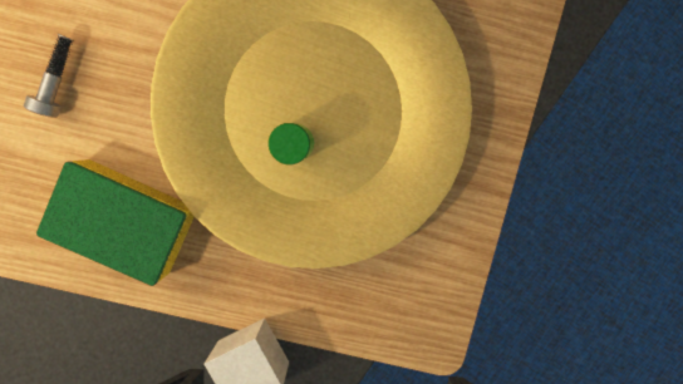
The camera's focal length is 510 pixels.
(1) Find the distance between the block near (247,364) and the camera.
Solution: About 374 mm.
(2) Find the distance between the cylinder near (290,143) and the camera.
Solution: About 350 mm.
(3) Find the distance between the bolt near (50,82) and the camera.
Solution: About 377 mm.
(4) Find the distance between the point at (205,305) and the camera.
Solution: About 412 mm.
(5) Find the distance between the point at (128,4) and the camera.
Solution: About 386 mm.
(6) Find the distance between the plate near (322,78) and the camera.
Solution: About 387 mm.
